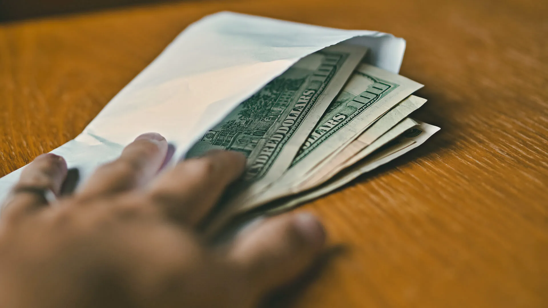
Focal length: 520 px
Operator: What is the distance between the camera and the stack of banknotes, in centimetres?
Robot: 22.0
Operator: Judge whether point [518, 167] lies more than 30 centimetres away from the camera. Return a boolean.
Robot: False
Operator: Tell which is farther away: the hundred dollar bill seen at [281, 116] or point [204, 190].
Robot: hundred dollar bill seen at [281, 116]
